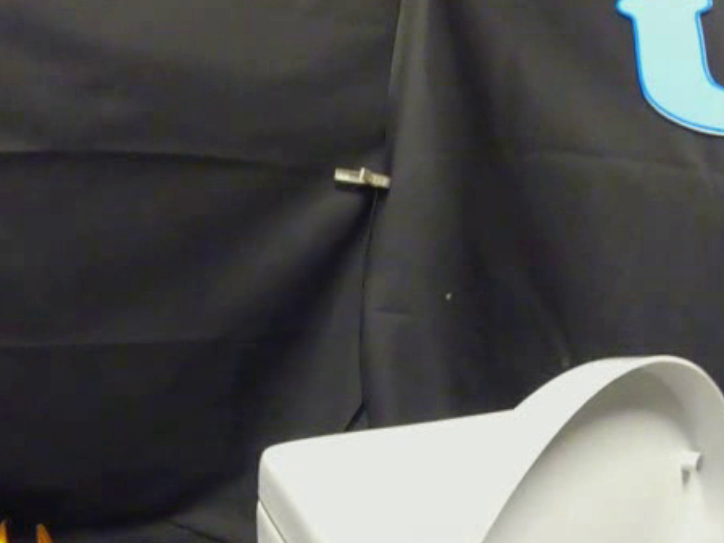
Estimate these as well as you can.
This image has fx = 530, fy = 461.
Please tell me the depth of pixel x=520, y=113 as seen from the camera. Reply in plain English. In camera coordinates, pixel x=520, y=113 has a depth of 96.3cm.
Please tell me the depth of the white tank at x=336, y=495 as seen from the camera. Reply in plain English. In camera coordinates, the white tank at x=336, y=495 has a depth of 22.8cm.
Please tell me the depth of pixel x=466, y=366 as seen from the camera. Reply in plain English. In camera coordinates, pixel x=466, y=366 has a depth of 101.2cm.
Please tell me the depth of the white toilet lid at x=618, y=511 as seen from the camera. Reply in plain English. In camera coordinates, the white toilet lid at x=618, y=511 has a depth of 26.3cm.
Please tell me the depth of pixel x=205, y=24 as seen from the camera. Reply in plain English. In camera coordinates, pixel x=205, y=24 has a depth of 89.2cm.
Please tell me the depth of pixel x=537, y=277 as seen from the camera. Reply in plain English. In camera coordinates, pixel x=537, y=277 has a depth of 87.3cm.
